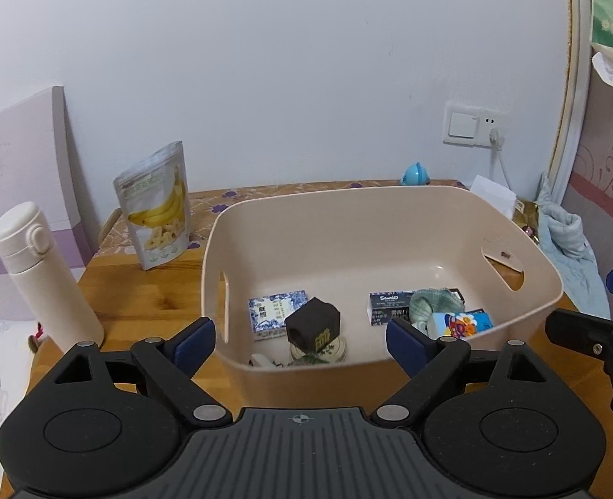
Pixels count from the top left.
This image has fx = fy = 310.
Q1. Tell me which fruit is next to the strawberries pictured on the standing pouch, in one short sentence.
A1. The pouch doesn't show strawberries; it pictures bananas.

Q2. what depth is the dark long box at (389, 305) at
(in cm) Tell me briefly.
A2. Somewhere near 31.3 cm.

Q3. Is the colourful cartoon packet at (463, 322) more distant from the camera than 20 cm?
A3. Yes.

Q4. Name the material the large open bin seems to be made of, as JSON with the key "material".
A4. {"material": "plastic"}

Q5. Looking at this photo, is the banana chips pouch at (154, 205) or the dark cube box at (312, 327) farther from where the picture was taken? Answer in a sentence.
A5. The banana chips pouch lies farther out.

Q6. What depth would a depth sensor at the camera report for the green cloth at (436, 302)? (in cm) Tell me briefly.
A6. Somewhere near 28.2 cm.

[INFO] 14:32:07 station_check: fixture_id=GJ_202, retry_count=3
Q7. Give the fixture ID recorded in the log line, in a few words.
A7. GJ_202

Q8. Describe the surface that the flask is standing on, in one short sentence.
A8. It is standing on a wooden tabletop.

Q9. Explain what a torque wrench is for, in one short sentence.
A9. A torque wrench tightens a fastener to a chosen amount of torque.

